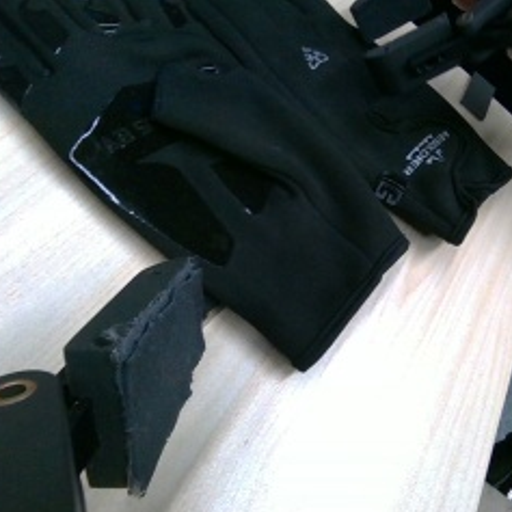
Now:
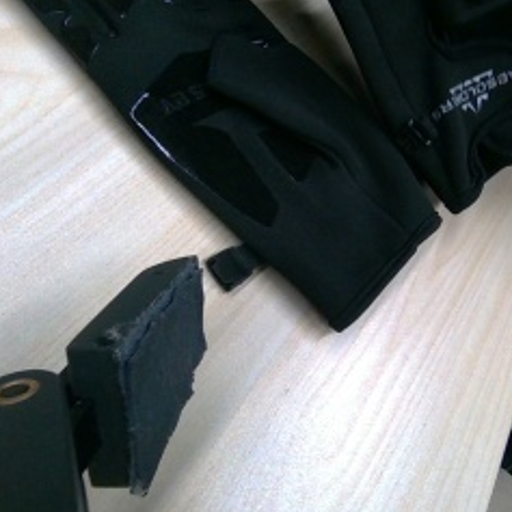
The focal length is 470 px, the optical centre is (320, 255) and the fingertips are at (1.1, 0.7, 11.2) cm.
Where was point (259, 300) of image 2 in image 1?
[215, 344]
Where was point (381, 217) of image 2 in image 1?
[344, 246]
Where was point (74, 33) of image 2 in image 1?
[5, 73]
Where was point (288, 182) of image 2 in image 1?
[244, 215]
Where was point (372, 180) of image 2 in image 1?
[334, 207]
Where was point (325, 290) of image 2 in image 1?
[286, 328]
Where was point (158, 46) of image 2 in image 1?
[98, 81]
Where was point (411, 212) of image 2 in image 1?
[375, 238]
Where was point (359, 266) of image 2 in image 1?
[321, 301]
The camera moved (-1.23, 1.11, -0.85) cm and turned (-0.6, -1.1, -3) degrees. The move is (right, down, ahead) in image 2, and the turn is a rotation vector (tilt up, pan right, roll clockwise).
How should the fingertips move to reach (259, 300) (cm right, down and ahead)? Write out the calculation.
Same point in image 1: (215, 344)
Lens distortion: small
With the camera's turn undone = (215, 344) rotated by (0.6, 1.1, 3) degrees = (220, 333)
Shift in x = 220 − 259 = -39 px
Pixels from centre = 220 − 320 = -100 px
Depth = (focal length × move right − pixels from centre × move ahead) / shift = (470 × (-1.23) − (-100) × (-0.85)) / (-39) = (-578.1 − 85) / (-39) = -663.1 / (-39) = 17.0 cm
Right of the camera = (x − centre x) × depth / focal length = (259 − 320) × 17.0 / 470 = -2.2 cm
Down from the camera = (y − centre y) × depth / focal length = (300 − 255) × 17.0 / 470 = 1.6 cm
Offset = (right, down, depth) − fingertips = (-2.2, 1.6, 17.0) − (1.1, 0.7, 11.2) = (-3.3, 0.9, 5.8) cm
Between the fingers? no
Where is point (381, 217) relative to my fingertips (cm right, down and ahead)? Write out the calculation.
Same point in image 1: (344, 246)
Lens distortion: small
With the camera's turn undone = (344, 246) rotated by (0.6, 1.1, 3) degrees = (354, 243)
Shift in x = 354 − 381 = -27 px
Pixels from centre = 354 − 320 = 34 px
Depth = (focal length × move right − pixels from centre × move ahead) / shift = (470 × (-1.23) − 34 × (-0.85)) / (-27) = (-578.1 − (-28.9)) / (-27) = -549.2 / (-27) = 20.3 cm
Right of the camera = (x − centre x) × depth / focal length = (381 − 320) × 20.3 / 470 = 2.6 cm
Down from the camera = (y − centre y) × depth / focal length = (217 − 255) × 20.3 / 470 = -1.6 cm
Offset = (right, down, depth) − fingertips = (2.6, -1.6, 20.3) − (1.1, 0.7, 11.2) = (1.5, -2.3, 9.1) cm
Between the fingers? no
